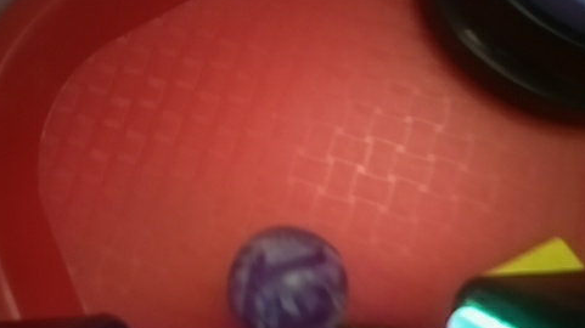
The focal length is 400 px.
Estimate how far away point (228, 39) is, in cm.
12.0
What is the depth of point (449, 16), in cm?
10.0
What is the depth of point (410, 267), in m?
0.107
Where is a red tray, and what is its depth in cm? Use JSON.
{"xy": [230, 72], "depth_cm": 11.9}
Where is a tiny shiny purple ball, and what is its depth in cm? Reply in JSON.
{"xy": [287, 287], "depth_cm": 8.6}
